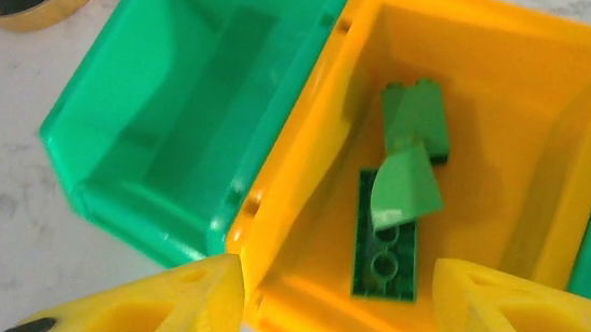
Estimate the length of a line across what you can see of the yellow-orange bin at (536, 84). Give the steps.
Actual size ≈ 12.0 cm
Edges: (279, 135), (580, 237)
Size in the image = √((580 - 279)² + (237 - 135)²) = 318 px
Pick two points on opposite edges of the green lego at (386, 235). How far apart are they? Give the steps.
Actual size ≈ 3.0 cm
Edges: (356, 233), (416, 237)
Size in the image = √((416 - 356)² + (237 - 233)²) = 60 px
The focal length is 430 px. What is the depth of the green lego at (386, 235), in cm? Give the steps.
Depth = focal length × actual size / size in the image = 430 × 3.0 / 60 = 21.5 cm
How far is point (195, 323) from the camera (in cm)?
6.5
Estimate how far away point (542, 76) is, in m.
0.20
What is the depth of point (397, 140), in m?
0.21
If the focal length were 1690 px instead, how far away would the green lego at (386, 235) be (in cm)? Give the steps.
Depth = focal length × actual size / size in the image = 1690 × 3.0 / 60 = 84.5 cm
